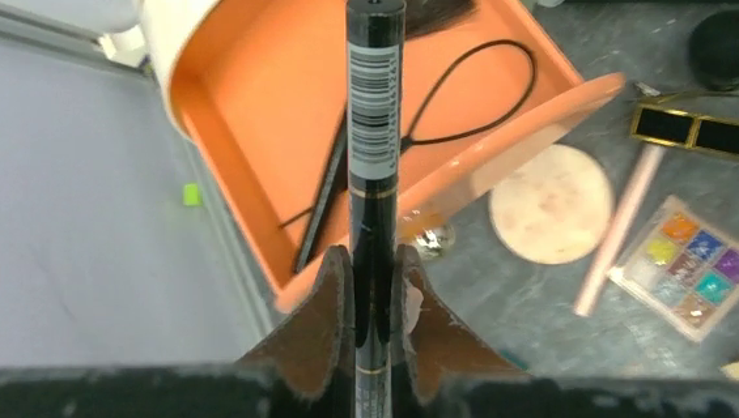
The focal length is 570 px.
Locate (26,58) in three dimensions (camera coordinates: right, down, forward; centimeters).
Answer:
(-36.6, -16.2, 60.1)

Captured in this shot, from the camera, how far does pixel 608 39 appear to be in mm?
402

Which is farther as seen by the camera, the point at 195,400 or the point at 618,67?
the point at 618,67

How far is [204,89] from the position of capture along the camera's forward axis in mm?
358

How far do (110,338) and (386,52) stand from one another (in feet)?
1.663

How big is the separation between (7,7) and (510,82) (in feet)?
1.837

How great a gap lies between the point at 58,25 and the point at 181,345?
1.239 ft

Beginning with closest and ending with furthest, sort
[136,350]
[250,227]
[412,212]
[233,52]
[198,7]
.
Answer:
1. [412,212]
2. [198,7]
3. [250,227]
4. [233,52]
5. [136,350]

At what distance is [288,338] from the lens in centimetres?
8.5

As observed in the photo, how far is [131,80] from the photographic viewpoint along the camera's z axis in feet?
2.319

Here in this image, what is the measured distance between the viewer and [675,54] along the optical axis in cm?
37.8

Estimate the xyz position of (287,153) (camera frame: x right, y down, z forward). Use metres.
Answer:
(-0.048, -0.033, 0.334)

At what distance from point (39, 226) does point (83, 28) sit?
0.260 m

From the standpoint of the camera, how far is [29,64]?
59.9 centimetres

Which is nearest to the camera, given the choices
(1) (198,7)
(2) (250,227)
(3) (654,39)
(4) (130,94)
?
(1) (198,7)

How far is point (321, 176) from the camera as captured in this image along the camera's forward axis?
12.65 inches

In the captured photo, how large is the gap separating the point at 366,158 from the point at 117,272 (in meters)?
0.519

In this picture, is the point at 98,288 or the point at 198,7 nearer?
the point at 198,7

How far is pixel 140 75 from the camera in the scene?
0.716 meters

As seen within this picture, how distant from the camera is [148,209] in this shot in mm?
629

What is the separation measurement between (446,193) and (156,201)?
49.4 centimetres

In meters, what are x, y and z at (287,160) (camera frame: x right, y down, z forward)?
(-0.048, -0.029, 0.334)
